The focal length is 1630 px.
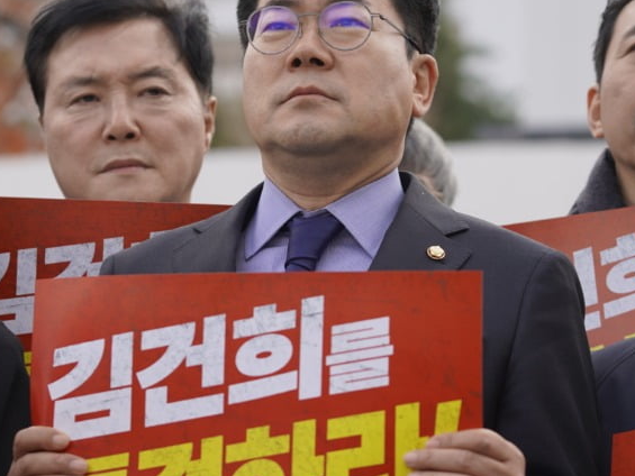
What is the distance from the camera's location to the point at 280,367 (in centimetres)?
261

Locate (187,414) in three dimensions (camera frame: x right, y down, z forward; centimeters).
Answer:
(-21, 29, 263)

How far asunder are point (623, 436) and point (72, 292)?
0.96 meters

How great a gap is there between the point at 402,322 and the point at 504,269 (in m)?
0.28

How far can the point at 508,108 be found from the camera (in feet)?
84.3

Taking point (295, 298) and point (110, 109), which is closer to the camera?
point (295, 298)

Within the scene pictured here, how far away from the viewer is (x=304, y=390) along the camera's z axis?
2.59 meters

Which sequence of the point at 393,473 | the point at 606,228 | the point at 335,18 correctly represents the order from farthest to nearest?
1. the point at 606,228
2. the point at 335,18
3. the point at 393,473

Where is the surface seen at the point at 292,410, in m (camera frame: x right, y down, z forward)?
(-0.04, 0.27, 2.59)

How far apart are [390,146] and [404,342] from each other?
22.3 inches

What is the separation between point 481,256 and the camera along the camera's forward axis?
2.81 meters

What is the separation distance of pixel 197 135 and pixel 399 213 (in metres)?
1.23

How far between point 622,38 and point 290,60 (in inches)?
54.9

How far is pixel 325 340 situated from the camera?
259 cm

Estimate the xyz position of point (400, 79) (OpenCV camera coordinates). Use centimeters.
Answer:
(15, -30, 302)

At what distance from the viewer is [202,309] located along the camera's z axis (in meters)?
2.66

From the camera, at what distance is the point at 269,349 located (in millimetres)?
2614

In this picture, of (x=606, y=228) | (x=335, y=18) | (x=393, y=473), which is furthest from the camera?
(x=606, y=228)

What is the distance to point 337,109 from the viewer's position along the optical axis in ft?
9.59

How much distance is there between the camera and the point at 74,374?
2.66 metres

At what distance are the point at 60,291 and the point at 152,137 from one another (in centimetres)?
128

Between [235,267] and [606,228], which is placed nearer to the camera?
[235,267]
